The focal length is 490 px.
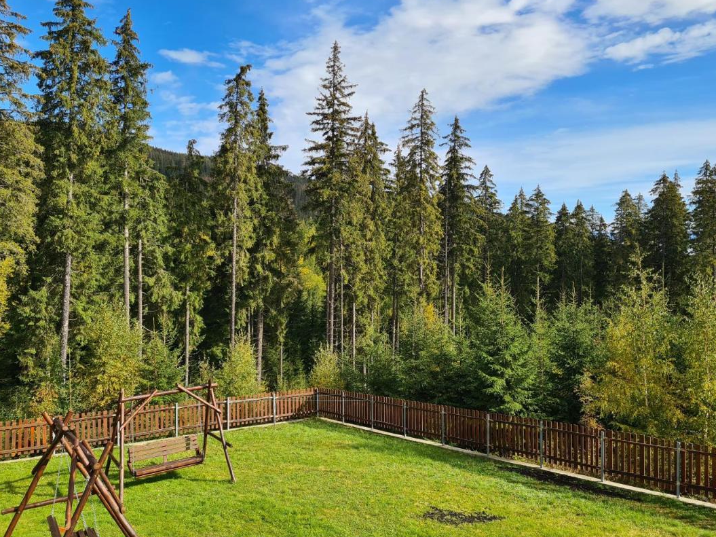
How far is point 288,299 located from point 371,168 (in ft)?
38.7

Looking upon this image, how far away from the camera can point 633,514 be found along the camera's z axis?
33.8ft

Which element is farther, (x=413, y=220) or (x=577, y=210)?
(x=577, y=210)

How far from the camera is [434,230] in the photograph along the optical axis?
114 feet

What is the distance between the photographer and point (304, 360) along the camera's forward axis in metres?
50.5

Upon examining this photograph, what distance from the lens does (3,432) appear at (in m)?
14.6

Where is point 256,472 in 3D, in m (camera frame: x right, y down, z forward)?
(-2.72, 5.44, 13.18)

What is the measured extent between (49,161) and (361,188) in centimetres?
1740

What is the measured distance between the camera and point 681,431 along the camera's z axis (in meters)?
14.7

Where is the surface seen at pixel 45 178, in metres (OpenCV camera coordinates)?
(-14.13, -4.05, 22.19)

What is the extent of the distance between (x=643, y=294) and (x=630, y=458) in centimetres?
710

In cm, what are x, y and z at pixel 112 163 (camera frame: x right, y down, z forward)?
(-1211, -517, 2424)

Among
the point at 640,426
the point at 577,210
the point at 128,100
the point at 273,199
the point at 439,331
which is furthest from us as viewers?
the point at 577,210

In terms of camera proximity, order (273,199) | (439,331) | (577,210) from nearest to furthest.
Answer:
1. (439,331)
2. (273,199)
3. (577,210)

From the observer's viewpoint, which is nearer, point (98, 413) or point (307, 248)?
point (98, 413)

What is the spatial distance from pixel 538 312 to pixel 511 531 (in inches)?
550

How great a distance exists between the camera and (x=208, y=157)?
30.4 meters

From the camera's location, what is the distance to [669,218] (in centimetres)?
4594

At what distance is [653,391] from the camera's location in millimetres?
15115

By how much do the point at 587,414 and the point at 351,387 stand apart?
10.1m

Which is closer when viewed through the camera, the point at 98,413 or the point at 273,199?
the point at 98,413

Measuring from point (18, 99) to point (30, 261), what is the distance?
9.24 metres

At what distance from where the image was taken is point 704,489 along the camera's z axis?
11.2 meters
